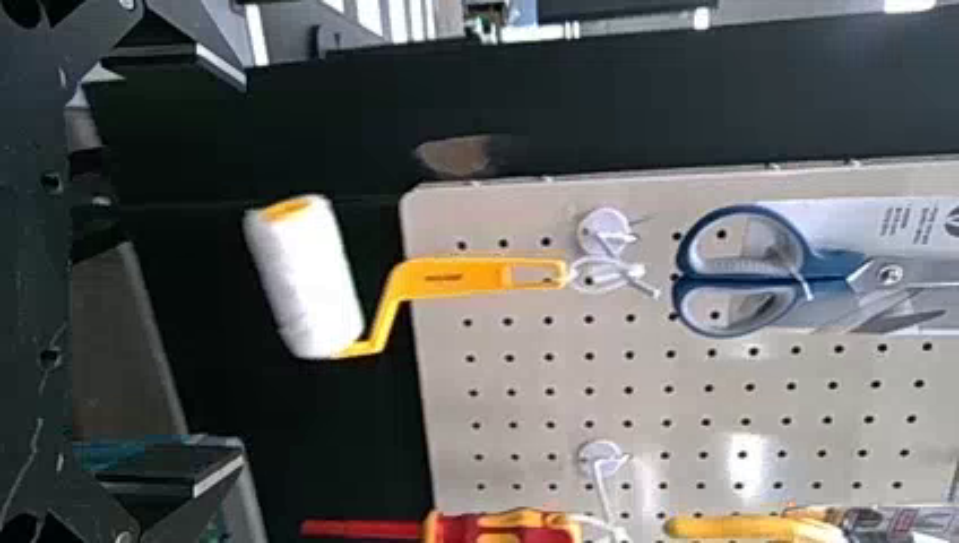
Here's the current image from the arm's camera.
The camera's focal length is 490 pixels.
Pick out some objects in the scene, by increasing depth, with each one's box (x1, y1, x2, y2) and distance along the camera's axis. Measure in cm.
- blue scissors: [672, 206, 959, 337], 23.7 cm
- yellow paint roller: [244, 195, 568, 360], 23.9 cm
- white pegboard: [403, 161, 959, 541], 36.9 cm
- white hook: [574, 439, 631, 543], 37.6 cm

